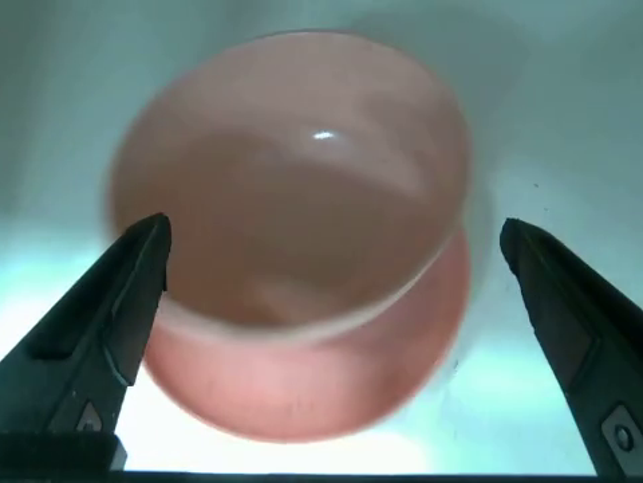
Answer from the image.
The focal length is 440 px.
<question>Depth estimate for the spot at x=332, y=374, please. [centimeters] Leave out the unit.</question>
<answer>21</answer>
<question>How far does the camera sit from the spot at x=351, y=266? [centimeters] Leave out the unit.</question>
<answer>22</answer>
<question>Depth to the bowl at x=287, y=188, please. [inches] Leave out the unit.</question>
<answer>9</answer>
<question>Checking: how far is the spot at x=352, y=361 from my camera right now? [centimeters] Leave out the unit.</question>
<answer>21</answer>
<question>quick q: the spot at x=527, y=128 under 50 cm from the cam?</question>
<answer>yes</answer>
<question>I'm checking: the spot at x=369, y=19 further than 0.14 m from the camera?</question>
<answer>yes</answer>
